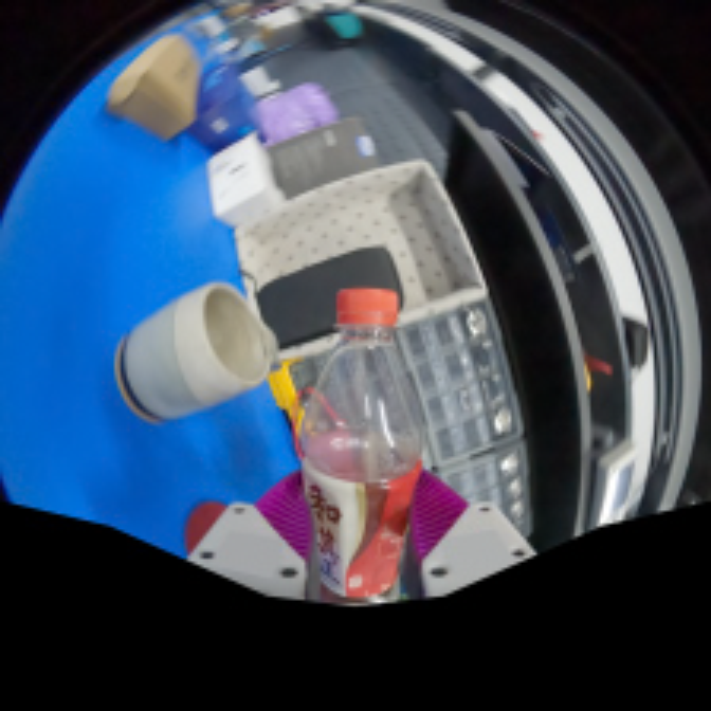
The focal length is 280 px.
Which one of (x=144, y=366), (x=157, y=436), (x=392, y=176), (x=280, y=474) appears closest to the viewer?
(x=144, y=366)

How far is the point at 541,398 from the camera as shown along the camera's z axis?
46.4cm

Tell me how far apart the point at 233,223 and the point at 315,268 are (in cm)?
17.6

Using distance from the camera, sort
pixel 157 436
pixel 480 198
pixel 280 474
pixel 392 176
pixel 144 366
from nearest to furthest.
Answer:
pixel 144 366
pixel 157 436
pixel 280 474
pixel 392 176
pixel 480 198

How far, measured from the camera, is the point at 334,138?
408 mm

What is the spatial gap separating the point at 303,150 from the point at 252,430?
49.6cm

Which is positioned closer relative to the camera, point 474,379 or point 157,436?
point 157,436

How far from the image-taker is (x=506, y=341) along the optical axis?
0.587 m

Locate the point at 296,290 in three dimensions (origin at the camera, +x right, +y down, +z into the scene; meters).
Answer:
(-0.092, -0.097, 0.408)

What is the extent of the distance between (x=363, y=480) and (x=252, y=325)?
14.8 cm

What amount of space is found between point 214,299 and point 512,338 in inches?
23.33

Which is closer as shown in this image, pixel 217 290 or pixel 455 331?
pixel 217 290

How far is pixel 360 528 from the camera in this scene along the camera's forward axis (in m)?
0.101

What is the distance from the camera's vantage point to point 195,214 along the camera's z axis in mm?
312

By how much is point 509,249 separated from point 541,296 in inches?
4.57

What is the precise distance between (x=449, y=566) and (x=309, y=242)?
50.8 cm

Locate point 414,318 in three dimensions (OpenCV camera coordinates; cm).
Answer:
(7.9, -4.9, 37.8)

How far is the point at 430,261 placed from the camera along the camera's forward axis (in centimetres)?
44.6

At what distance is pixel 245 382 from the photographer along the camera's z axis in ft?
0.527

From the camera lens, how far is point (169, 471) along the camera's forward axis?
0.557ft

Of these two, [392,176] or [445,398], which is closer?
[392,176]

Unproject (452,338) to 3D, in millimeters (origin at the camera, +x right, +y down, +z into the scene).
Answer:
(166, -28, 465)

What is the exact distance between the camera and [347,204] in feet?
1.475
